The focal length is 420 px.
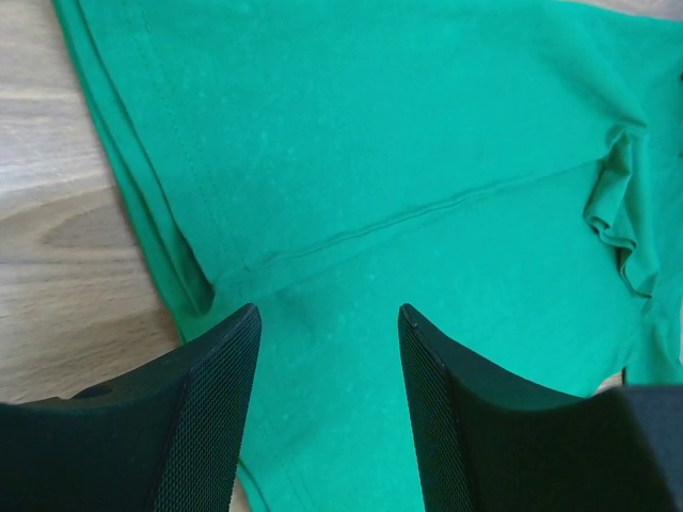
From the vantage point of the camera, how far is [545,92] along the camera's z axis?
0.322 m

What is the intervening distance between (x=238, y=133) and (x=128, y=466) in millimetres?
149

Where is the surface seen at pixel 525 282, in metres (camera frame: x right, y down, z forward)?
(0.141, 0.016, 0.324)

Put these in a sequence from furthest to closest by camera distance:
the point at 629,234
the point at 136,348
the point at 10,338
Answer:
1. the point at 629,234
2. the point at 136,348
3. the point at 10,338

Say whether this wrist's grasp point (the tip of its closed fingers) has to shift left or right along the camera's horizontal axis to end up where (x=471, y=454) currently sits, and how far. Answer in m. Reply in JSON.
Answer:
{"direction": "right", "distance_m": 0.025}

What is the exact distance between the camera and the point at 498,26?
285 millimetres

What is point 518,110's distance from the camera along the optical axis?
11.90 inches

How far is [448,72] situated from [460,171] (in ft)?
0.202

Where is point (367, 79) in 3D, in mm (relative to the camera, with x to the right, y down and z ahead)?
(12, -97, 222)

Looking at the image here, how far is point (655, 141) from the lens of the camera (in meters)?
0.453

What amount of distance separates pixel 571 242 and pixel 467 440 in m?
0.349

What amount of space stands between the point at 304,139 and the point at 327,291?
0.251 ft

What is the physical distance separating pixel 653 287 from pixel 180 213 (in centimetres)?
48.6

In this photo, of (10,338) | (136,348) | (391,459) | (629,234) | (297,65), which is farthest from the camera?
(629,234)

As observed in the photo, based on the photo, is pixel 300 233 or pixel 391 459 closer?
pixel 300 233

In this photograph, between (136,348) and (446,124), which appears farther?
(446,124)

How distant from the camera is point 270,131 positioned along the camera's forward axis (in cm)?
19.1

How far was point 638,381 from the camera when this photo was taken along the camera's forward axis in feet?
1.489

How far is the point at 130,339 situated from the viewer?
0.163 m

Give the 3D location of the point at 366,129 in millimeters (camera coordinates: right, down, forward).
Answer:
(12, -71, 223)

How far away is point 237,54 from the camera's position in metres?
0.180

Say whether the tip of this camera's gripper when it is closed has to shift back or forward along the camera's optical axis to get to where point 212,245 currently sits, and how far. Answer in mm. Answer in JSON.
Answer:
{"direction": "forward", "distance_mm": 25}

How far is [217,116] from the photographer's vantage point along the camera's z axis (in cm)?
17.6

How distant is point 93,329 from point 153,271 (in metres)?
0.030

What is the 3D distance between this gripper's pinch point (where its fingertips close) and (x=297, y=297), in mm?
58

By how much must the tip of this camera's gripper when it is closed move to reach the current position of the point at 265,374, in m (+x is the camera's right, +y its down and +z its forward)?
(-0.032, 0.037, 0.048)

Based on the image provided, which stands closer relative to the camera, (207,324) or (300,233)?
(207,324)
